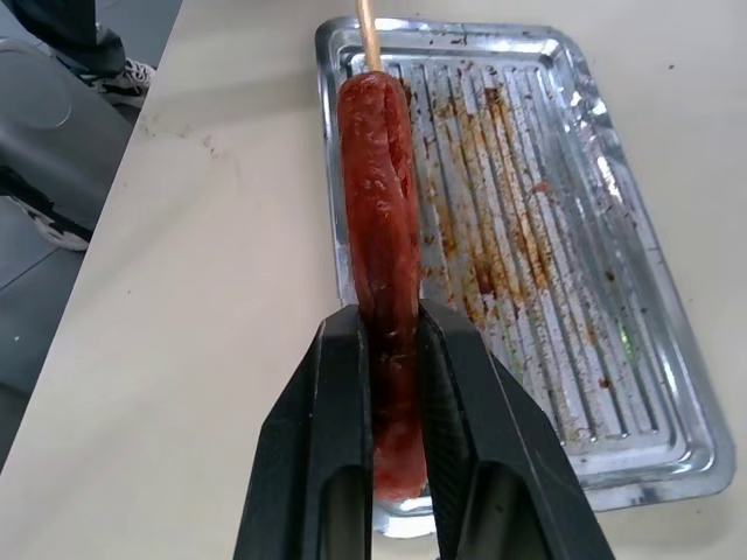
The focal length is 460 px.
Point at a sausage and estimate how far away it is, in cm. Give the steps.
Pixel: (379, 197)
Opposite edges: (369, 72), (405, 497)
Span in the image = √((405 − 369)² + (497 − 72)²) = 427 px
Physical span ≈ 9.3 cm
Depth = focal length × physical span ÷ span in the image = 460 × 9.3 ÷ 427 = 10.0 cm
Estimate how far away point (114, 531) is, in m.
0.15
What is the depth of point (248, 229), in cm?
19.4
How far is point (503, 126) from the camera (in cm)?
23.0
